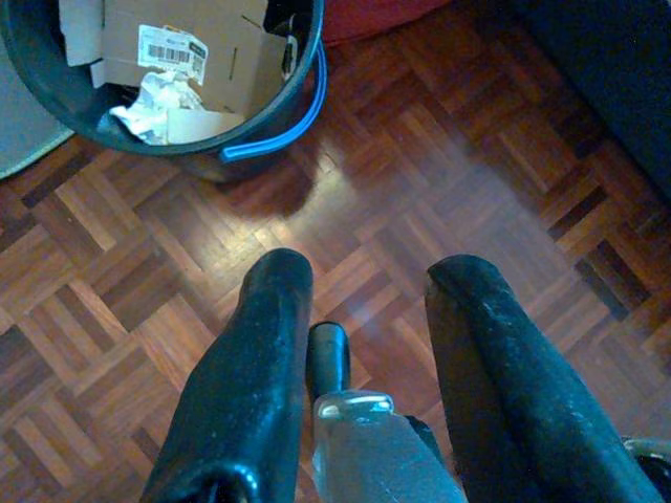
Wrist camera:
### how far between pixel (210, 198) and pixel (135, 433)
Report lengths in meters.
0.375 m

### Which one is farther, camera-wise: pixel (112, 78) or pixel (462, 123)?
Pixel (462, 123)

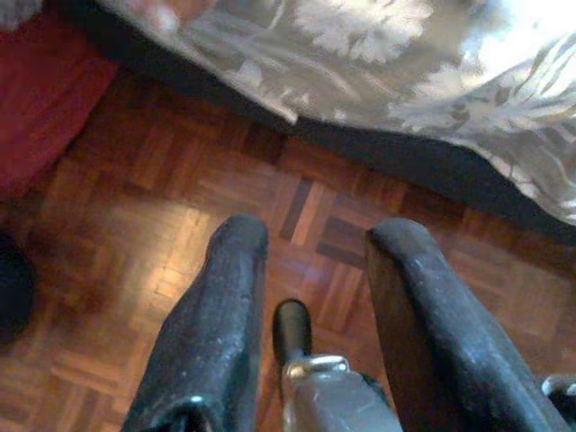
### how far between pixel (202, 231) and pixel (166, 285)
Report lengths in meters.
0.119 m

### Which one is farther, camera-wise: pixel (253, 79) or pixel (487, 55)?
Pixel (253, 79)

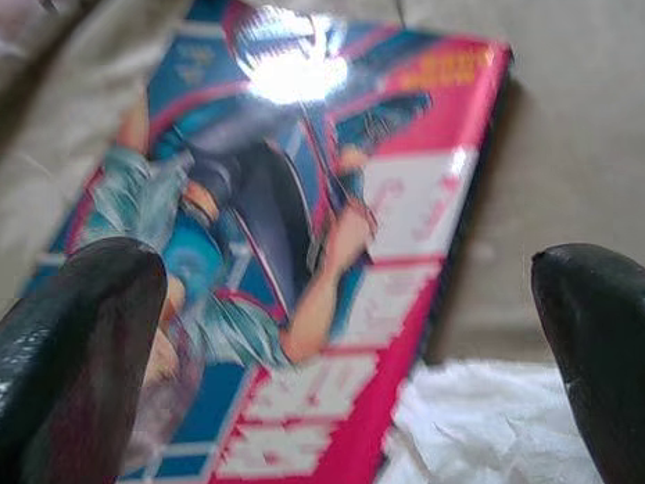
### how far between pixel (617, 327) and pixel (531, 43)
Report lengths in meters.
0.195 m

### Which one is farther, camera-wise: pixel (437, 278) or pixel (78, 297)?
Pixel (437, 278)

